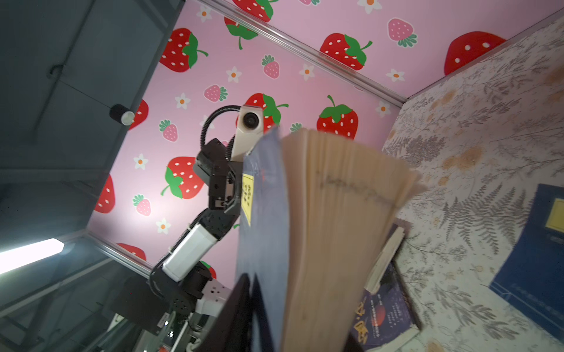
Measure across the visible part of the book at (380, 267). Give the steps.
Actual span ≈ 14.1 cm
Opposite edges: (369, 291), (400, 226)
Span in pixels = √((400 − 369)² + (291 − 226)²) = 72 px
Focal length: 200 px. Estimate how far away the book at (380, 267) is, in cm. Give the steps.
Depth = focal length × actual span ÷ span in pixels = 200 × 14.1 ÷ 72 = 39.2 cm
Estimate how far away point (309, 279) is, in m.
0.055
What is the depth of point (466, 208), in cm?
32.2
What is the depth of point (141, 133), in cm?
81.6
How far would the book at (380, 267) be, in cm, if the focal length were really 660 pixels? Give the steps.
Depth = focal length × actual span ÷ span in pixels = 660 × 14.1 ÷ 72 = 129.2 cm
